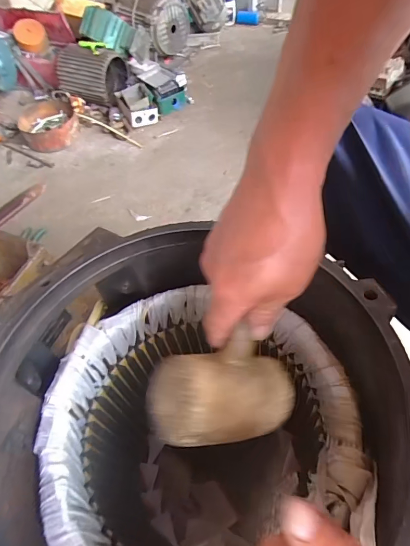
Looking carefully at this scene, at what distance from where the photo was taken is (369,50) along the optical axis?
20.2 cm

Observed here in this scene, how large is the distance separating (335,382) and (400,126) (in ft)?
0.925

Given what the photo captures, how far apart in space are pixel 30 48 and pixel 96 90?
434mm

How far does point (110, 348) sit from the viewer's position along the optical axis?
41.1cm

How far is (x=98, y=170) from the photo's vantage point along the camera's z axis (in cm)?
117.9

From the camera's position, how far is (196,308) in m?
0.435

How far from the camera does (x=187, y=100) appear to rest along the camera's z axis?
54.78 inches

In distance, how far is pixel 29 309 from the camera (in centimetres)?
33.9

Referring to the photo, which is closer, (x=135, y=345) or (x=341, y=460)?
(x=341, y=460)

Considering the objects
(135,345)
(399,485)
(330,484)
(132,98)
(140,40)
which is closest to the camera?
(399,485)

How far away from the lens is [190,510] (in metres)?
0.587

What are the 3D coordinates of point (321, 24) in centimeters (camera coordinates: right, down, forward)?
(6.2, -13.1, 18.7)

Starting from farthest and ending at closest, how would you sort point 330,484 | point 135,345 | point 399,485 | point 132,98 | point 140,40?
point 140,40, point 132,98, point 135,345, point 330,484, point 399,485

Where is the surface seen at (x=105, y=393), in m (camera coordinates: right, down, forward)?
(-0.119, 0.145, 0.427)

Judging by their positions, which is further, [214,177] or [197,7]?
[197,7]

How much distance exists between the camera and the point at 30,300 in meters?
0.343

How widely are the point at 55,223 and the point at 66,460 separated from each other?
2.837 feet

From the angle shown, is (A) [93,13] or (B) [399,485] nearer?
(B) [399,485]

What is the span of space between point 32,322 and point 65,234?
2.465 feet

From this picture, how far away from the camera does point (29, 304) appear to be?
0.341m

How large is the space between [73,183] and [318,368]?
104.1 cm

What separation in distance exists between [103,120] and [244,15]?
100.3cm

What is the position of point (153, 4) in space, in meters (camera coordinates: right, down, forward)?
(-0.217, -1.128, 1.489)
